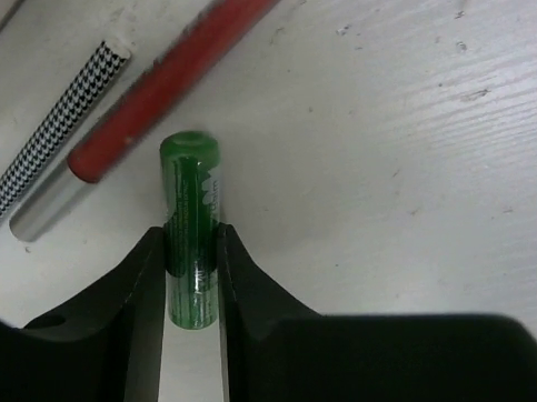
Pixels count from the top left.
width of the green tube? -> Approximately 0.6 inches
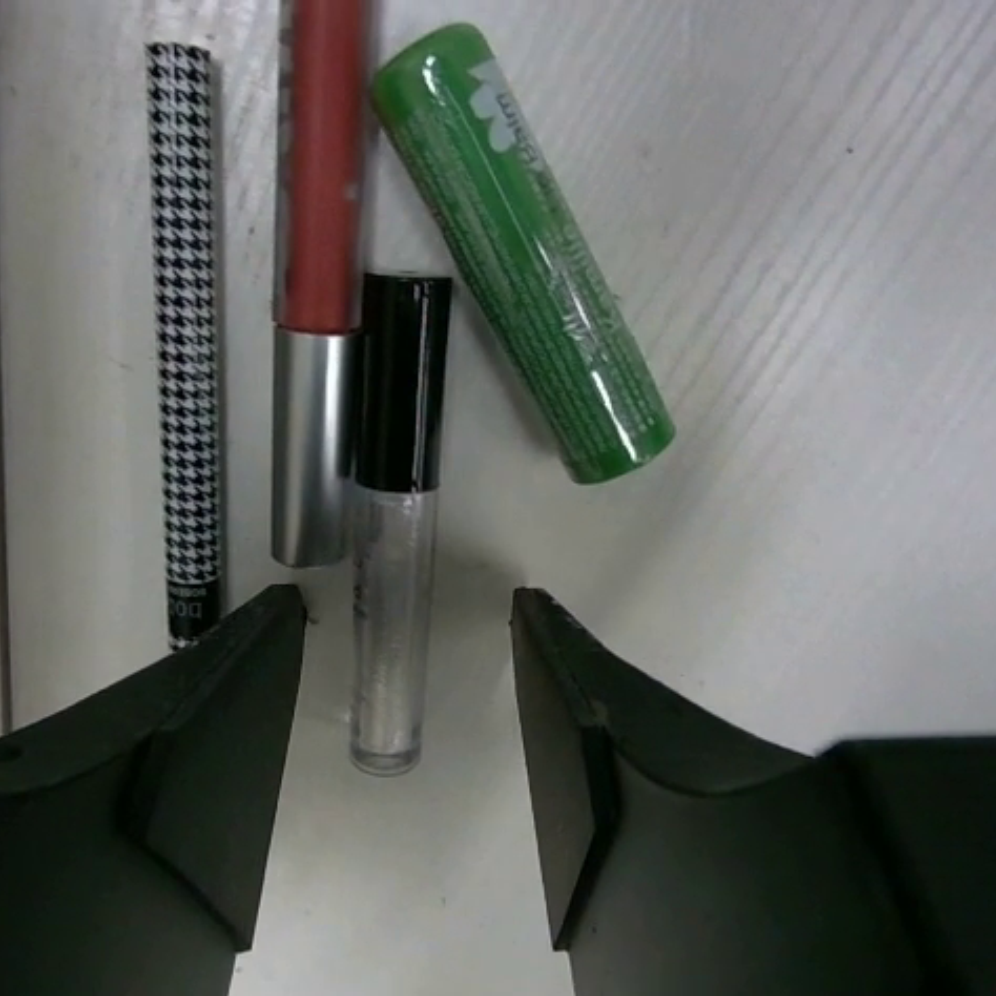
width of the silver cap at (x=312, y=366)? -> Approximately 0.5 inches
